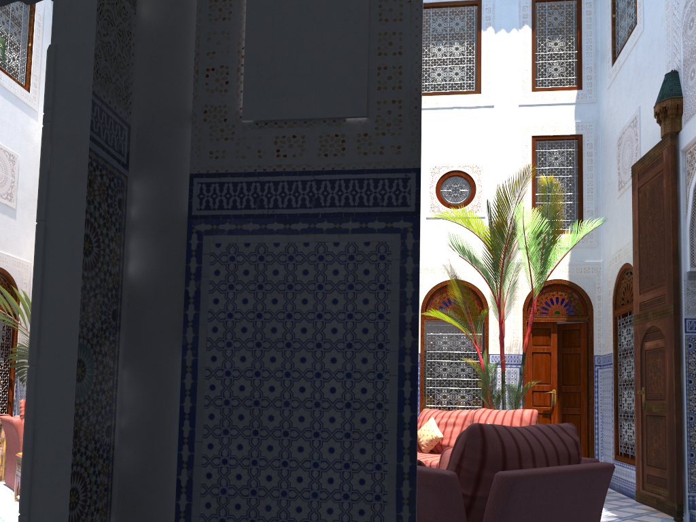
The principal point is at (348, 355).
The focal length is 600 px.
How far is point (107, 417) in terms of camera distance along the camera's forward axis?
117 cm

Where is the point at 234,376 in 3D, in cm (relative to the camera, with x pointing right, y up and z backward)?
(-22, -4, -118)

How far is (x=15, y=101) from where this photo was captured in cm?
585

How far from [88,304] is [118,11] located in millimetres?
603

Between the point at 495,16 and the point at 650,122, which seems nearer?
the point at 650,122

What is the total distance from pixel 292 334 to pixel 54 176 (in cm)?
49

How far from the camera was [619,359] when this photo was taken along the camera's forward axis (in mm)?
5189

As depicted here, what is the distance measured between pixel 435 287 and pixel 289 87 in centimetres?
468

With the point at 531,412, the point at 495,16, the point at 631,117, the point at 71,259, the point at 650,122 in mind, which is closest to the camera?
the point at 71,259

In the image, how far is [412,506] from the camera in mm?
1121

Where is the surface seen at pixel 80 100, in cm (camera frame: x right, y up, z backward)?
(-43, 41, -95)

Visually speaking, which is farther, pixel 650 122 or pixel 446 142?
pixel 446 142

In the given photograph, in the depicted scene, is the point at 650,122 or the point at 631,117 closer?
the point at 650,122

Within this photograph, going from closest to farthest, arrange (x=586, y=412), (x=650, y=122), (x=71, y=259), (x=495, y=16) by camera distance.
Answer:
(x=71, y=259)
(x=650, y=122)
(x=586, y=412)
(x=495, y=16)

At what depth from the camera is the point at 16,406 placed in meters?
5.92

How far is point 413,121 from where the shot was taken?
1.18m

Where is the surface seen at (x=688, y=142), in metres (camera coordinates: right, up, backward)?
(2.15, 1.34, -3.76)

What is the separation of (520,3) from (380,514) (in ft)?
20.6

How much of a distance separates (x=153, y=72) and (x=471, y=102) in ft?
17.2

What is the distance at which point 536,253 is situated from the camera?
4844 millimetres

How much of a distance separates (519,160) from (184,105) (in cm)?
513

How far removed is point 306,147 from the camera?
1.20 metres

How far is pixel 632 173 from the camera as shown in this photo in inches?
175
